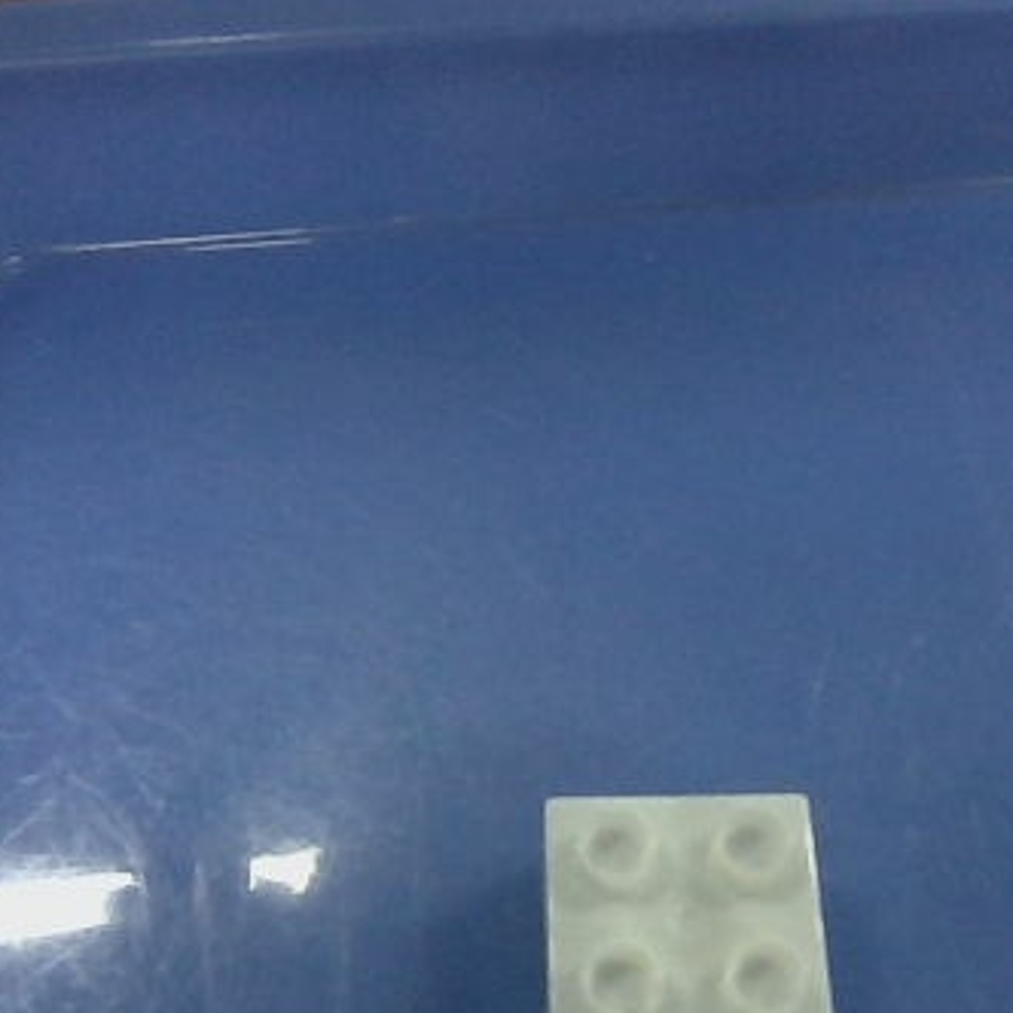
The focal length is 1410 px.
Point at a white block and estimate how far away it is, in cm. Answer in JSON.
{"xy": [681, 901], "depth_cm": 16.4}
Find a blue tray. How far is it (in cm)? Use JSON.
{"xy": [276, 437], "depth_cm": 21.8}
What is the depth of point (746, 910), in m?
0.164
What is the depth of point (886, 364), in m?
0.229
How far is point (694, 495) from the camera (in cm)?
21.5
